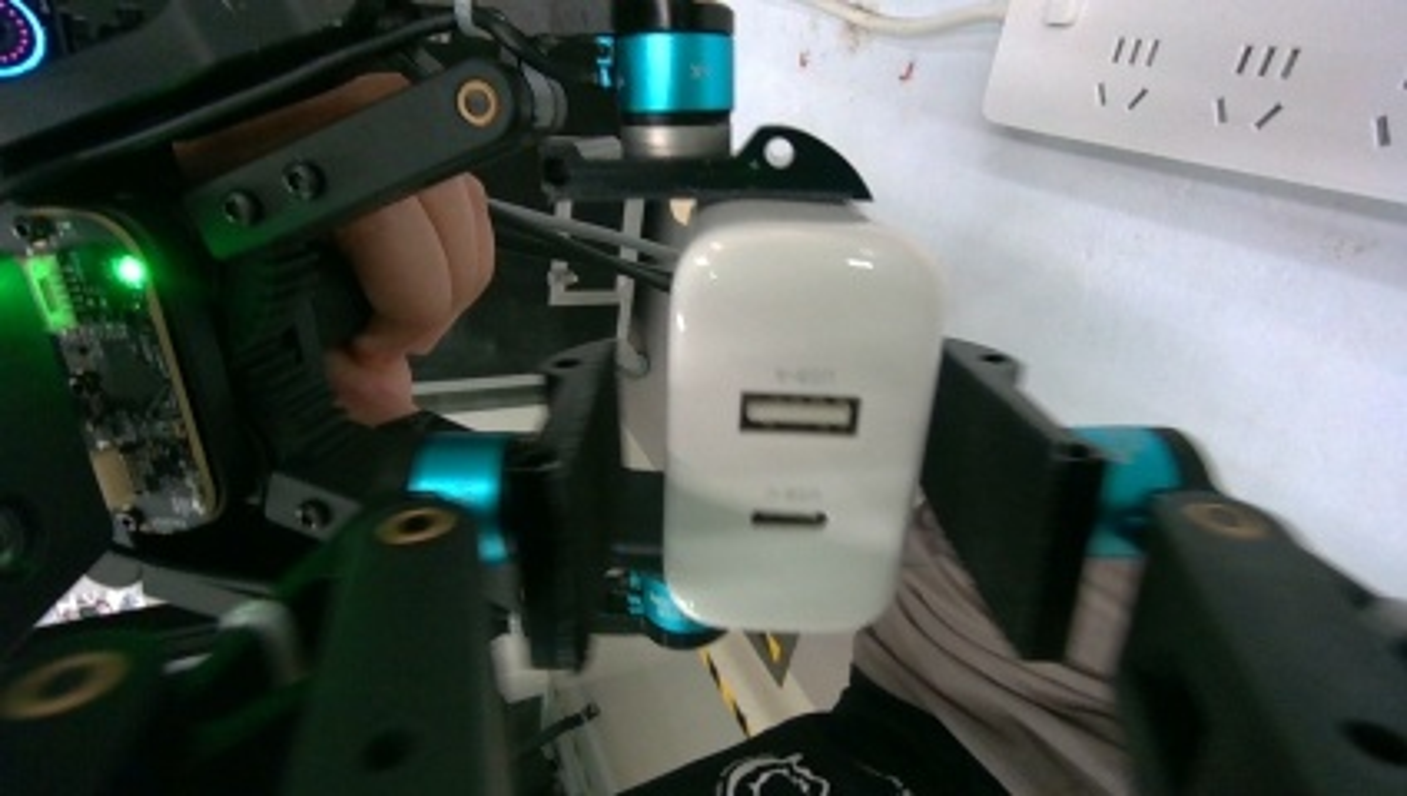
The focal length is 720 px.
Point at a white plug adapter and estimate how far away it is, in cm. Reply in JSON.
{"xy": [808, 290], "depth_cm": 8.5}
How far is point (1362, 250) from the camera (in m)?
0.22
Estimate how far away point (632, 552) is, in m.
0.11
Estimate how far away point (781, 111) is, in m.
0.46
